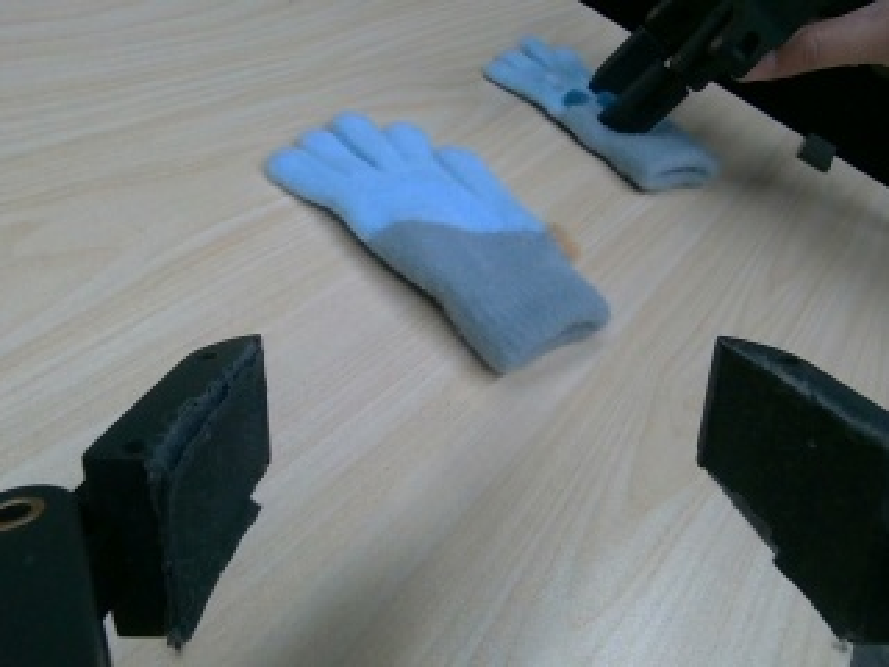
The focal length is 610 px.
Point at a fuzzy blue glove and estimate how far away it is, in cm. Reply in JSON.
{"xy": [659, 159], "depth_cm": 29.2}
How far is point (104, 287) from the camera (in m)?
0.174
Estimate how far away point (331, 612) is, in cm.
13.5
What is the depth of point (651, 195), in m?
0.297
